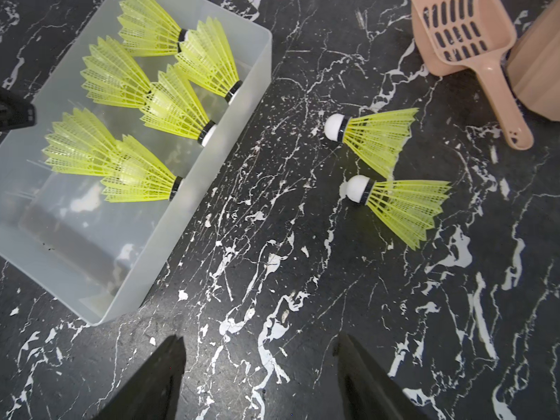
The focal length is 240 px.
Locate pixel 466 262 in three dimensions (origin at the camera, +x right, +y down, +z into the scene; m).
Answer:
(0.187, 0.050, 0.254)

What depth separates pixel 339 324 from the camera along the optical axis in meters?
0.238

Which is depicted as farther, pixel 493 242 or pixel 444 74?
pixel 444 74

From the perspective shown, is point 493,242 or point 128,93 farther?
point 493,242

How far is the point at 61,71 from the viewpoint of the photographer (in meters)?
0.215

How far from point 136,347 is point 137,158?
17.7 centimetres

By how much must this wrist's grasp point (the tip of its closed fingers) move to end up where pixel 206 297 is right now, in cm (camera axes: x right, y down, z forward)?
(-6.9, 3.3, 14.3)

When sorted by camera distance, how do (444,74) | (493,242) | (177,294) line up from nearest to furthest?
(177,294), (493,242), (444,74)

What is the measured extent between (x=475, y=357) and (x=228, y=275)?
0.249 m

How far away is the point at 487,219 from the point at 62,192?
0.461 metres

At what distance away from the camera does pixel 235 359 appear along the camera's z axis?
0.229 meters

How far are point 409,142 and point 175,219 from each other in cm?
25.9

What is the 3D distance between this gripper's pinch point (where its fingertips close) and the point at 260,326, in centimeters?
15.2

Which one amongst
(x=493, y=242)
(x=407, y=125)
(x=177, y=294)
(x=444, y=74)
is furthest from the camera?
(x=444, y=74)

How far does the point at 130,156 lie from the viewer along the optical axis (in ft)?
0.692

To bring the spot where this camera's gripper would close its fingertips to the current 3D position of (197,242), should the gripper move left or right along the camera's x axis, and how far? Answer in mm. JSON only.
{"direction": "left", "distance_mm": 82}

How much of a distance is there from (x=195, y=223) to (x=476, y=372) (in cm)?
30.8

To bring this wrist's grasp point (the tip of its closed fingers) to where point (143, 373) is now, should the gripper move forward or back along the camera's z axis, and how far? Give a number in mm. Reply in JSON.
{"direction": "back", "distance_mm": 27}

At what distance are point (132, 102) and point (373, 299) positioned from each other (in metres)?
0.313

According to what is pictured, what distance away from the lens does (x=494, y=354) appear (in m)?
0.241

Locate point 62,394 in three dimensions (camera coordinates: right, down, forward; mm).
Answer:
(-220, 174, 216)

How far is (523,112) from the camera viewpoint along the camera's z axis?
0.926 ft

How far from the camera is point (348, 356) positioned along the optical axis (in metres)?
0.091

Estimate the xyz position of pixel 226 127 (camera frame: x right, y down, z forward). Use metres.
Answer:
(-0.052, -0.073, 0.222)

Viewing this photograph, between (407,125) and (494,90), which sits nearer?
(407,125)

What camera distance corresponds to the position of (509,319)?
0.247 metres

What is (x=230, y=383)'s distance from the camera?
22.5 cm
